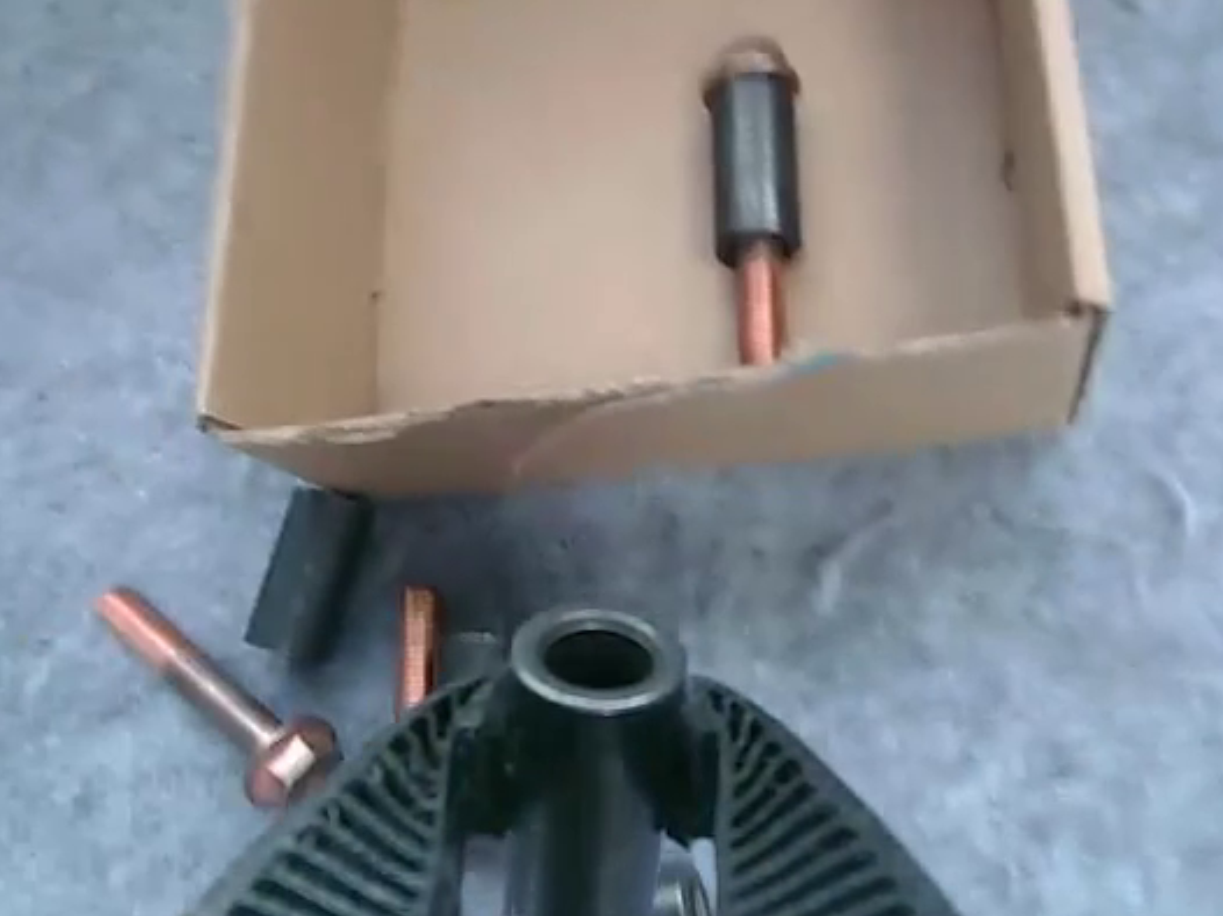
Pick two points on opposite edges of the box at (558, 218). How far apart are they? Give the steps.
Physical span: about 15.3 cm
Edges: (215, 218), (1098, 218)
Apparent span = 1098 - 215 = 883 px
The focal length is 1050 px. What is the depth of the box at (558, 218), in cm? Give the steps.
Depth = focal length * physical span / apparent span = 1050 * 15.3 / 883 = 18.2 cm
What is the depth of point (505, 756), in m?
0.11
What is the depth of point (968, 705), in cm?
18.6
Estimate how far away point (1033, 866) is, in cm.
17.5
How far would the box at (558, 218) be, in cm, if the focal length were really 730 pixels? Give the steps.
Depth = focal length * physical span / apparent span = 730 * 15.3 / 883 = 12.6 cm
